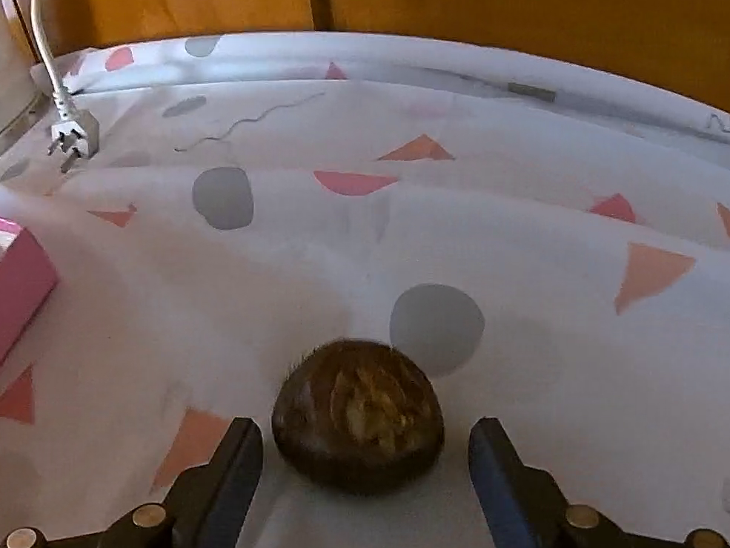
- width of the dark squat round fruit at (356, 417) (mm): 44
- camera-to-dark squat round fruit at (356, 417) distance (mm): 109
